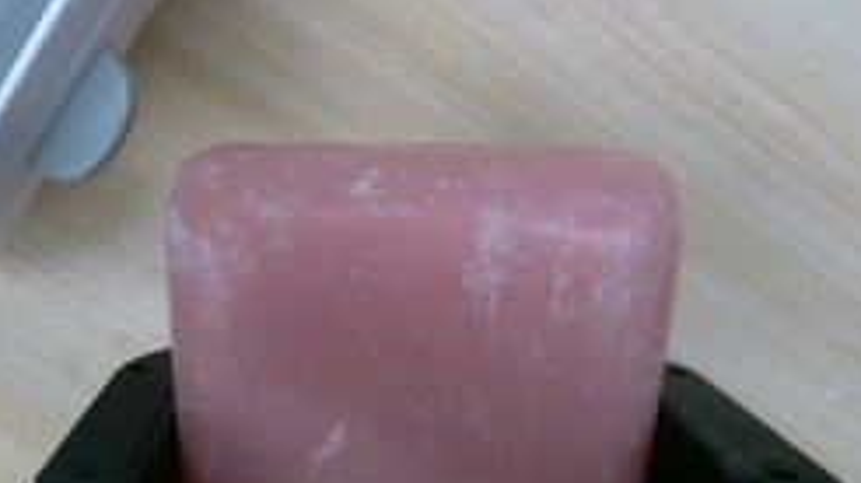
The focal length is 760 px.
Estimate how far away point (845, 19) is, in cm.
13.2
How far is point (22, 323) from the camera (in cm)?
16.3
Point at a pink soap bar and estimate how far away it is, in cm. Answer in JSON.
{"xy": [421, 288], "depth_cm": 7.1}
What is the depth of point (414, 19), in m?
0.14
